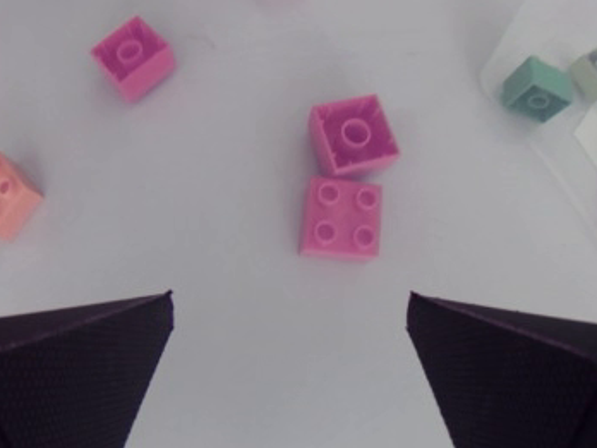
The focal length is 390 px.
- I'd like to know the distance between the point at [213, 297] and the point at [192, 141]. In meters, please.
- 0.074 meters
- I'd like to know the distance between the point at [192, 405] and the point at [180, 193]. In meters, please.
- 0.097 meters
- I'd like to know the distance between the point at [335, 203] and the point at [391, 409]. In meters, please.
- 0.099 meters
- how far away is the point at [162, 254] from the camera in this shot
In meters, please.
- 0.168 meters
